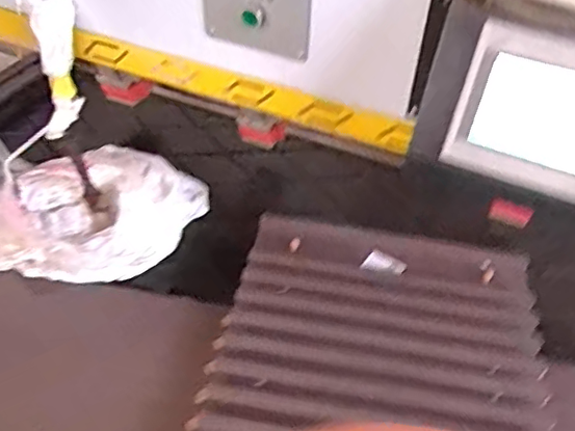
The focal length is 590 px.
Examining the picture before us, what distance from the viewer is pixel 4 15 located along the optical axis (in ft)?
3.170

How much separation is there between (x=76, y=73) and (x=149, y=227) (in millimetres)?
250

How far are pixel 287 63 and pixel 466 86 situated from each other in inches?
10.54

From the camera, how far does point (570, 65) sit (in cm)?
60.0

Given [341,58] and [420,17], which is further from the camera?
[341,58]

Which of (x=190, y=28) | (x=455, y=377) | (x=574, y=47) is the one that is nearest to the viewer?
(x=574, y=47)

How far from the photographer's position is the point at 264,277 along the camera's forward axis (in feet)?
2.784

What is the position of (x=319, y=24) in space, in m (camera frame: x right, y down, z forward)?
(0.042, -0.241, 0.756)

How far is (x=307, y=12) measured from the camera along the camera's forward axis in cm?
75.0

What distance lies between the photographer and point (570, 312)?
863 millimetres

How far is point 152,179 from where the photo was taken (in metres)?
0.970

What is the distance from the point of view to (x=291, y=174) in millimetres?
1112

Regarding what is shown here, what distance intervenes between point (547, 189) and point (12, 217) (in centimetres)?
76.7

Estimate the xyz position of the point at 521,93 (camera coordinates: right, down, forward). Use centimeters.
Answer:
(24.8, -12.9, 61.7)

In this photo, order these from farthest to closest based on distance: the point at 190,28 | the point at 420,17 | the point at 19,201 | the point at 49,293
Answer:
1. the point at 190,28
2. the point at 19,201
3. the point at 49,293
4. the point at 420,17

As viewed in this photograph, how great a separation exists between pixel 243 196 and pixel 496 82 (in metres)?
0.543

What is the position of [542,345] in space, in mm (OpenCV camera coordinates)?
(361, 184, 806)

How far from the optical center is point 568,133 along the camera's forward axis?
0.614 metres

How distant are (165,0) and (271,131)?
288 millimetres

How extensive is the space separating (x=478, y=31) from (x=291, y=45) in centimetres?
25.6

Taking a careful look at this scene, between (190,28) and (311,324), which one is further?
(190,28)

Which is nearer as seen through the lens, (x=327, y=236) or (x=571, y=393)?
(x=571, y=393)

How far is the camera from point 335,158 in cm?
107.5
